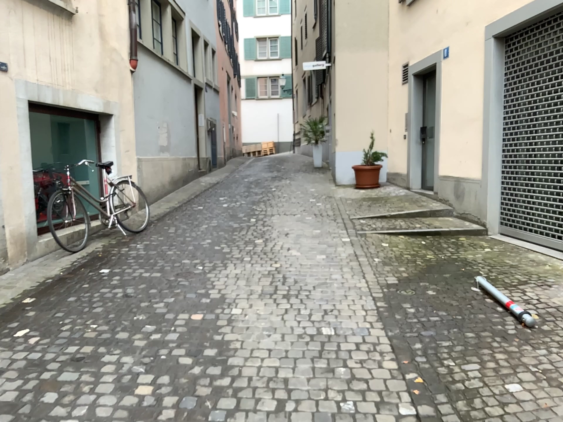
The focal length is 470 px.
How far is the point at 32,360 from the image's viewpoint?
9.22ft

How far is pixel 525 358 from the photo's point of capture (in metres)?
2.66

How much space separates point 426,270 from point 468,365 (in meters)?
1.81

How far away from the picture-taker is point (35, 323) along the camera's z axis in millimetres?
3334

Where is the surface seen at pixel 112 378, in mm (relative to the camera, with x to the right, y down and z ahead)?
(-908, 920, 2594)

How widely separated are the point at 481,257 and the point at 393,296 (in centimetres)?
160

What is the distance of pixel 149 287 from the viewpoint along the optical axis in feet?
13.1

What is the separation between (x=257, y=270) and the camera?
14.5 ft

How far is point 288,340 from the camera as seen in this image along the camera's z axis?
3023 mm

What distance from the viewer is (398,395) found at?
241 centimetres

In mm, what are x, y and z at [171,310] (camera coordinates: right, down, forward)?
(-790, 741, 3531)

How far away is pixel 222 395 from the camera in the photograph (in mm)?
2443

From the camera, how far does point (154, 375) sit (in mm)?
2617

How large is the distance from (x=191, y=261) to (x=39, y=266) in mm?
1515

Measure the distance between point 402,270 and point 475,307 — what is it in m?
1.04

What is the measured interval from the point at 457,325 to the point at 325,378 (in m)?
1.10

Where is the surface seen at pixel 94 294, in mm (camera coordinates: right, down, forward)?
(-1500, 686, 3873)
